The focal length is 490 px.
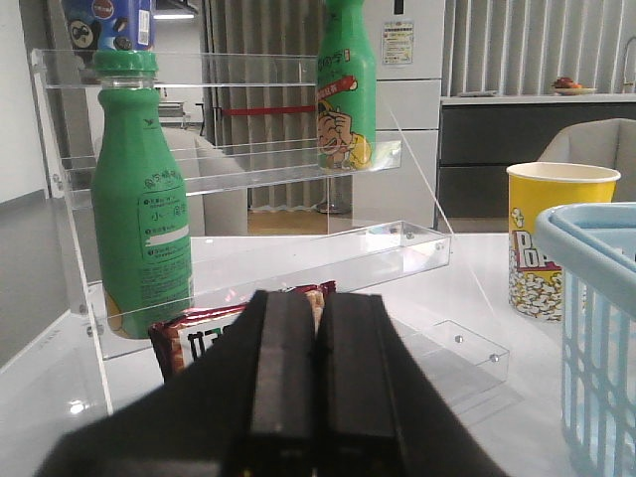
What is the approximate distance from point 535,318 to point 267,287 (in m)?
0.373

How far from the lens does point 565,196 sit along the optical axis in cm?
54.0

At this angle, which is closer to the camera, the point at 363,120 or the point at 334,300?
the point at 334,300

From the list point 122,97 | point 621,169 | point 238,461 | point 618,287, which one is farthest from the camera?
point 621,169

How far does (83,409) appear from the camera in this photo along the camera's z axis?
44.6cm

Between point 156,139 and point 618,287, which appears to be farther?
point 156,139

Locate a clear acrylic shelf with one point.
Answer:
[328,249]

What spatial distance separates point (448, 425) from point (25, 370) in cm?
55.9

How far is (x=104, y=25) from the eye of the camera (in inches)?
17.24

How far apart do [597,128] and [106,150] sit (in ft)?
5.684

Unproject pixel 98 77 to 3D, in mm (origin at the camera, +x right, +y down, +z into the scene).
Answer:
(-149, -94, 333)

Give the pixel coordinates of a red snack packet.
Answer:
[200,333]

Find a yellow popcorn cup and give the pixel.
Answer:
(531, 221)

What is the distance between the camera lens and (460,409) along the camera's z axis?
1.439ft

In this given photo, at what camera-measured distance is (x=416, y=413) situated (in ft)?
0.244

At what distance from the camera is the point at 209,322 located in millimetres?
335

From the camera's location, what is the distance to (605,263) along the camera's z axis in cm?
26.4

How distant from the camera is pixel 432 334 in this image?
570mm

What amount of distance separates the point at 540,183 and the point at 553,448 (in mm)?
281

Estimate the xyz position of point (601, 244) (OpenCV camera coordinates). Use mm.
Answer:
(164, 17, 285)
